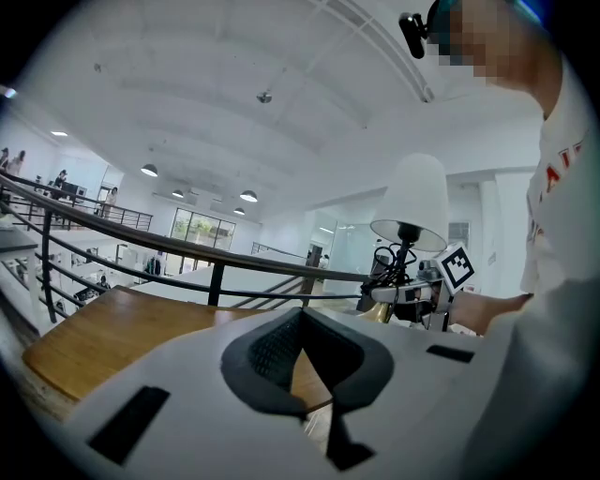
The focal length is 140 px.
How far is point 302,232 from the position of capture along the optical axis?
386.0 centimetres

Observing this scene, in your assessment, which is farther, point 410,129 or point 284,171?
point 284,171

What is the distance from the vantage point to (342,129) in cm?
244.7

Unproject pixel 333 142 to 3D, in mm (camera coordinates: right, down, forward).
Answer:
(747, -2244, 2829)

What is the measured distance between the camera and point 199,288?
695mm

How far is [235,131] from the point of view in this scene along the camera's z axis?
293.7 centimetres

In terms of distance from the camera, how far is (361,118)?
6.447 feet

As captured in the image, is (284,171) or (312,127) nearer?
(312,127)

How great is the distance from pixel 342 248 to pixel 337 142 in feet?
10.285

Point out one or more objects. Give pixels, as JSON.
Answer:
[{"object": "lamp", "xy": [416, 202]}]

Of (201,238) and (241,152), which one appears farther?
(201,238)

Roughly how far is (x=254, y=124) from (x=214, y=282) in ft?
11.735

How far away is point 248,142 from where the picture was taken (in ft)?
10.913

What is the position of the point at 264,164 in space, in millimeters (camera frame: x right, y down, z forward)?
(-1158, -2439, 4196)

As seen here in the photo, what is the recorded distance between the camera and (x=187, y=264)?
6.267 metres

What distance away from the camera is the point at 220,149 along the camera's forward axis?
142.34 inches

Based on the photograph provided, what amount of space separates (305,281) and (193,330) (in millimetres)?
2490

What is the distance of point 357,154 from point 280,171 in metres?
2.934
